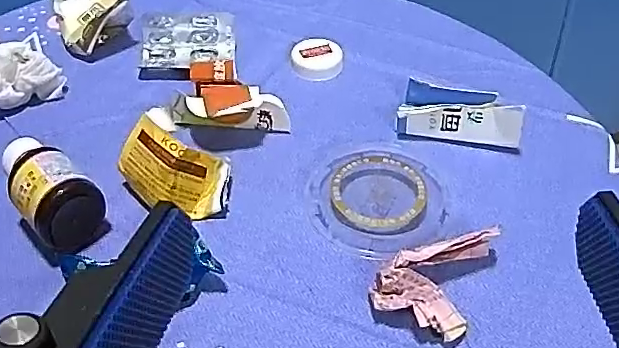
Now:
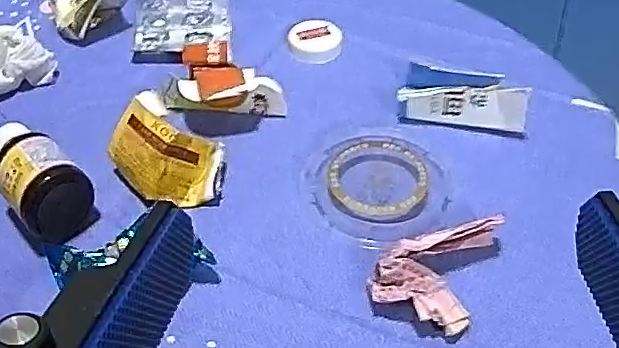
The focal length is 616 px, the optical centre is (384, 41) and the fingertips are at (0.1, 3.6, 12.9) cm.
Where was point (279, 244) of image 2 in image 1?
[284, 254]
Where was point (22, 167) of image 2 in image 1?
[36, 180]
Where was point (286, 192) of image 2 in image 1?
[290, 204]
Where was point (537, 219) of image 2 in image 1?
[534, 229]
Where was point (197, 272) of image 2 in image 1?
[204, 280]
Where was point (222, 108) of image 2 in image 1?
[228, 124]
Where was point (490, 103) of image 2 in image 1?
[486, 120]
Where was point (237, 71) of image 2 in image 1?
[242, 88]
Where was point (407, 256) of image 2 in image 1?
[407, 267]
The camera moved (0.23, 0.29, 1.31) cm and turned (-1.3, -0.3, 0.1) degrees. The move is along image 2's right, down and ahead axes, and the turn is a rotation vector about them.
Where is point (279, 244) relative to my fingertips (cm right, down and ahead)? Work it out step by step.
Match in image 1: (284, 254)
Lens distortion: small
Corrected for the turn = (284, 254) rotated by (1.3, 0.3, -0.1) degrees = (288, 238)
Shift in x = 288 − 279 = 9 px, too small to triangulate
Depth ≈ 30.3 cm
Right of the camera ≈ -5.4 cm
Down from the camera ≈ 10.5 cm
Offset = (right, down, depth) − fingertips = (-5.4, 10.5, 30.3) − (0.1, 3.6, 12.9) = (-5.5, 6.9, 17.4) cm
Between the fingers? no
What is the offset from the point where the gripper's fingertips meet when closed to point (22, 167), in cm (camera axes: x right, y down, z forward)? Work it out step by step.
Match in image 1: (36, 180)
Lens distortion: too large to triangulate
Depth ≈ 27.0 cm
Right of the camera ≈ -18.5 cm
Down from the camera ≈ 6.4 cm
Offset = (right, down, depth) − fingertips = (-18.5, 6.4, 27.0) − (0.1, 3.6, 12.9) = (-18.6, 2.8, 14.1) cm
Between the fingers? no
